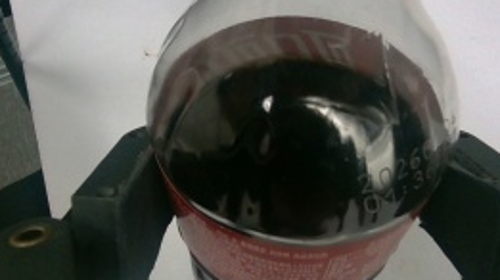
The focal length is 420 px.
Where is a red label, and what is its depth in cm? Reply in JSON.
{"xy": [282, 273], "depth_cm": 8.0}
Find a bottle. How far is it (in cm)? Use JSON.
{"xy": [303, 102], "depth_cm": 6.7}
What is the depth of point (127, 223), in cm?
7.3
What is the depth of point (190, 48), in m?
0.07
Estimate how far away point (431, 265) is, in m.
0.18
